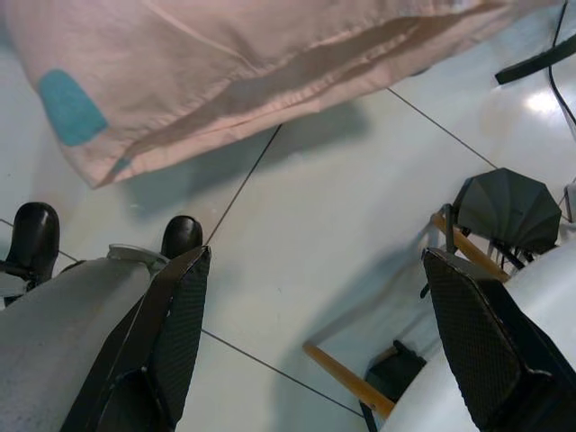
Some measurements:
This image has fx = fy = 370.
Point column 247, row 235 appears at a camera distance of 0.709m.
The distance between the lens and point column 560, row 256 is 0.391m.
The range from the camera to point column 251, row 175 is 0.697m.
